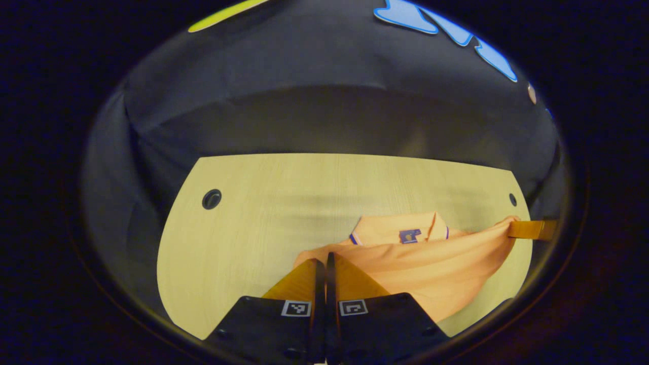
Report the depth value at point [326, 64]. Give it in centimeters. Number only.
17.5
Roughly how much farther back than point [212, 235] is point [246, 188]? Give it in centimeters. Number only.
7.0
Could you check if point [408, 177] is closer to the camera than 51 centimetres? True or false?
True
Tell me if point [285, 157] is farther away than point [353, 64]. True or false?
True
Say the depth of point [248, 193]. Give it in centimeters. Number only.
33.0
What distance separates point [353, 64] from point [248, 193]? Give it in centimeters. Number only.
34.3
